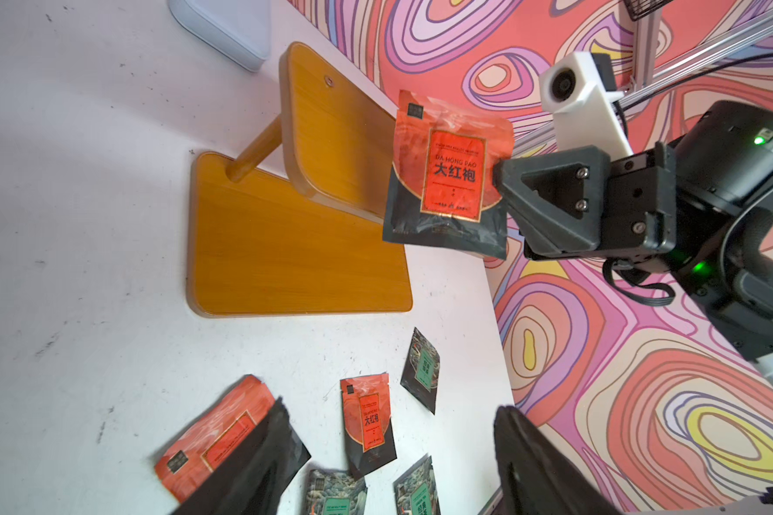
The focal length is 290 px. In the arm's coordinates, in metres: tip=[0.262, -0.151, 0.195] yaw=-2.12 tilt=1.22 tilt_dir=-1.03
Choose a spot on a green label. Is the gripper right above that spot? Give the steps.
Green label: at (336, 507)
Going straight down, the gripper lands at: (177, 429)
Gap right in the image ≈ 0.145 m
Gap up in the image ≈ -0.057 m
Image right, in the arm's axes = (cos(yaw), sin(yaw)) = (cos(-2.12), sin(-2.12)) = (-0.522, -0.853)
Image up, in the arm's axes = (-sin(yaw), cos(yaw)) = (0.853, -0.522)
Move = gap right × image right + gap up × image up = 0.145 × (-0.522, -0.853) + (-0.057) × (0.853, -0.522) = (-0.124, -0.094) m
Target = tip + move = (0.262, -0.151) + (-0.124, -0.094) = (0.138, -0.245) m
Length of the move = √((-0.124)² + (-0.094)²) = 0.156 m
Lined up (within 0.02 m)? 0.156 ≥ 0.02, so no
